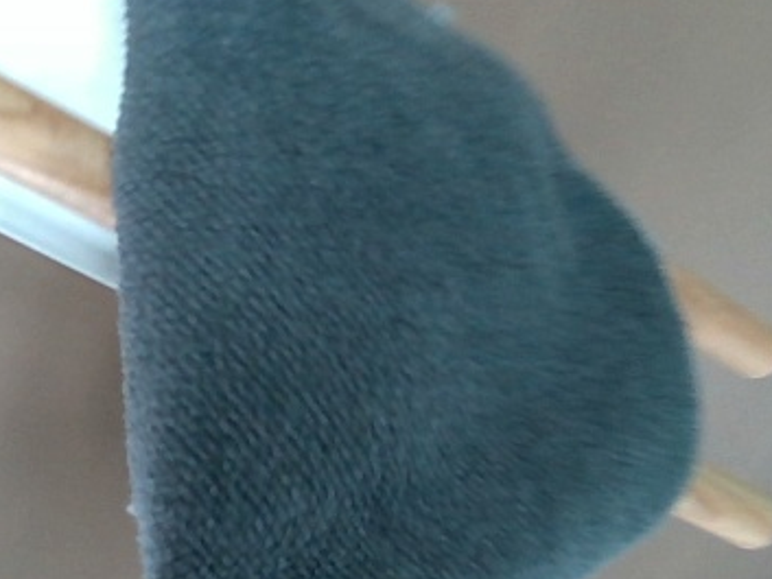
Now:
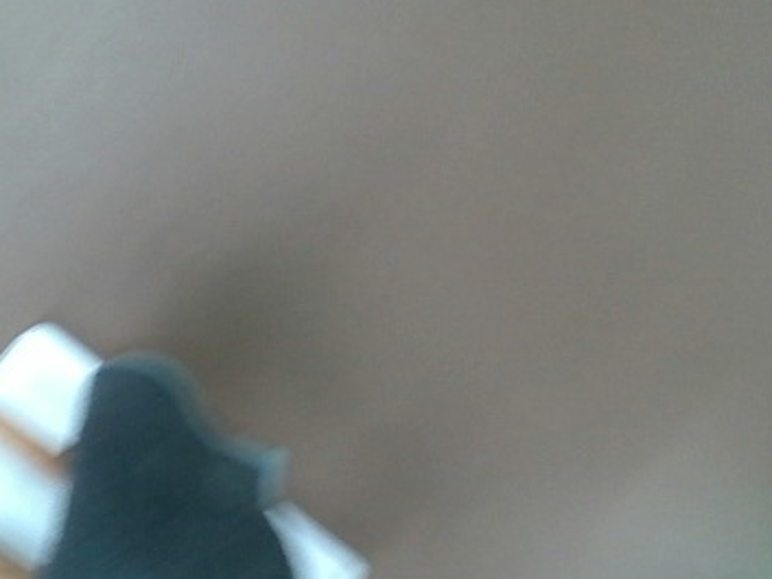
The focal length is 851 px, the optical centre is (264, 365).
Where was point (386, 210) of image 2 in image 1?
out of view
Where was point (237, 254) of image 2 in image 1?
out of view
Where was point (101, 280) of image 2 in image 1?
out of view
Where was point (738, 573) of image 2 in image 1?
out of view
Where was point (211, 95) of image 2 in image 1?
out of view
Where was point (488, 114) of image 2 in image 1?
out of view
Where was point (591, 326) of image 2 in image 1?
out of view
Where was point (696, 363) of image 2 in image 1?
out of view
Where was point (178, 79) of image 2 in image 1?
out of view
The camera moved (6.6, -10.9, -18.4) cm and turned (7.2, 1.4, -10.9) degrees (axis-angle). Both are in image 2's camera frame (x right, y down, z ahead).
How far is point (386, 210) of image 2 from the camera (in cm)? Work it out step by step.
In image 1: out of view, so can't triangulate
Depth ≈ 45.5 cm
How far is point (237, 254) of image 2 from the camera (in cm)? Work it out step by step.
In image 1: out of view, so can't triangulate
Depth ≈ 44.3 cm
